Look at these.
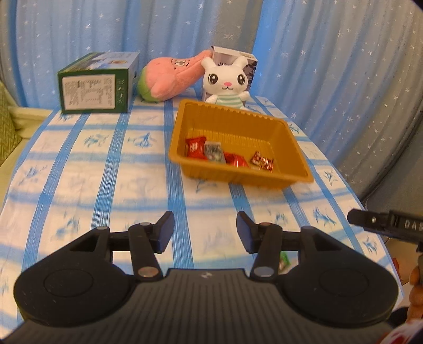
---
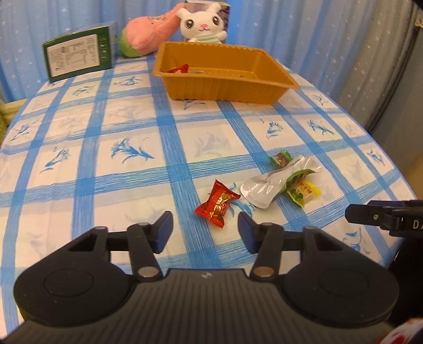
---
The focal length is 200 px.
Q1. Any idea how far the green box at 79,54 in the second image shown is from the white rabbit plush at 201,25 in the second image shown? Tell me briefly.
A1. Just about 34.0 centimetres.

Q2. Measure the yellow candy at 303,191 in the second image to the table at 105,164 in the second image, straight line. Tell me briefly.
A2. Roughly 25.3 centimetres.

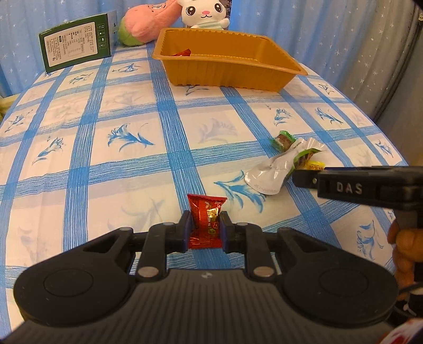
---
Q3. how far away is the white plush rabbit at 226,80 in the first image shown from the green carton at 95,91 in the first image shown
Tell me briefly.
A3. My estimate is 33.9 centimetres.

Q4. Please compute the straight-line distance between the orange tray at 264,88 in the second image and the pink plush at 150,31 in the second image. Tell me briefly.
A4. Best guess: 38.2 centimetres.

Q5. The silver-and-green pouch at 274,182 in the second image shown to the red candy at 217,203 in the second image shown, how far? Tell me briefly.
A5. ~7.0 centimetres

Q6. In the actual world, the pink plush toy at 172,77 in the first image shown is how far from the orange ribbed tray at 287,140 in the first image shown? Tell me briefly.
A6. About 34.8 centimetres apart.

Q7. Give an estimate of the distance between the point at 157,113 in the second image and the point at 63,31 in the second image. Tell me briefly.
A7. My estimate is 81.3 centimetres.

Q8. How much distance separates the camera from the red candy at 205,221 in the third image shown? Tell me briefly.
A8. The camera is 14.7 centimetres from the red candy at 205,221 in the third image shown.

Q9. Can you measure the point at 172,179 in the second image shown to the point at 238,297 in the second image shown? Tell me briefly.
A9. approx 19.0 centimetres

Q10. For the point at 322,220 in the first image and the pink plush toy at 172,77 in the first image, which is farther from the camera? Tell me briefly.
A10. The pink plush toy at 172,77 in the first image is deeper.

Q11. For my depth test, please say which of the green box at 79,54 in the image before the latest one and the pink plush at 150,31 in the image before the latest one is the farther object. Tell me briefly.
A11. The pink plush is farther.

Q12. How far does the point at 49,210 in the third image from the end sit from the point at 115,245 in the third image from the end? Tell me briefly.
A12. Approximately 26.4 centimetres.

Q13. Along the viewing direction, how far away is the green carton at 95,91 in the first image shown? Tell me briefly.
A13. About 41.9 centimetres from the camera.

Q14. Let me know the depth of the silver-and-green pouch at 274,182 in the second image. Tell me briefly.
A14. 21.1 centimetres.

